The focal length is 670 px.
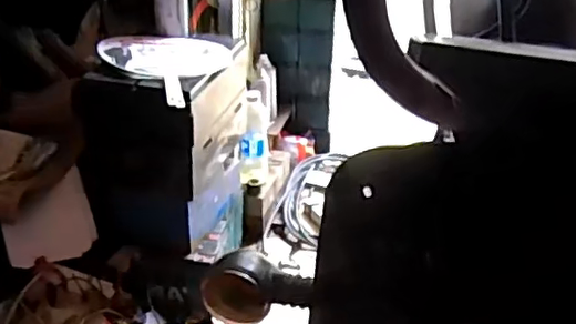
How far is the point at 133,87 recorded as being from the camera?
3.782ft

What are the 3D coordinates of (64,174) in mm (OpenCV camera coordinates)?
(-420, 24, 1250)

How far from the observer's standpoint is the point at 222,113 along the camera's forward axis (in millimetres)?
1307

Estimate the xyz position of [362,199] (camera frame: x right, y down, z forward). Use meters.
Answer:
(0.038, 0.019, 0.336)

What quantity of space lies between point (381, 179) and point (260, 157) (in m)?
1.296

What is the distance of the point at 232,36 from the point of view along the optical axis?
4.911 ft

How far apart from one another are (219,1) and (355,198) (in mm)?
1206

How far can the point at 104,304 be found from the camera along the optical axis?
1227 mm

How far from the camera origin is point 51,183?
4.045 ft

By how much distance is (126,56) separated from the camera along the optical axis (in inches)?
47.82

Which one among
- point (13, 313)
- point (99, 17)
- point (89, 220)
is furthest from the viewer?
point (99, 17)

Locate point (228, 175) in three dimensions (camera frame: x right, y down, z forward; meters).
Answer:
(-0.123, 0.029, 1.386)

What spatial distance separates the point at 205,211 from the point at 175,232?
0.080 meters

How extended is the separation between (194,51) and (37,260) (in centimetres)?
48.3

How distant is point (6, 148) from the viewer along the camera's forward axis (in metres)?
1.332

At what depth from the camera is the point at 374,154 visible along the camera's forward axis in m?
0.333

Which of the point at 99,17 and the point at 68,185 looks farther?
the point at 99,17

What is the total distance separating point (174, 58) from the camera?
4.037 feet

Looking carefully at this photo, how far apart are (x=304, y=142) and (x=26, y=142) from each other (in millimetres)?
819

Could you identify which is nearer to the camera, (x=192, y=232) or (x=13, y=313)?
(x=13, y=313)

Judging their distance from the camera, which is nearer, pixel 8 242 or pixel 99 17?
pixel 8 242

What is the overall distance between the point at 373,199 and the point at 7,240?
103.6 cm

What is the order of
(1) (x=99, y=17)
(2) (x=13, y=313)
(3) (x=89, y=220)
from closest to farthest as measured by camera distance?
(2) (x=13, y=313) < (3) (x=89, y=220) < (1) (x=99, y=17)
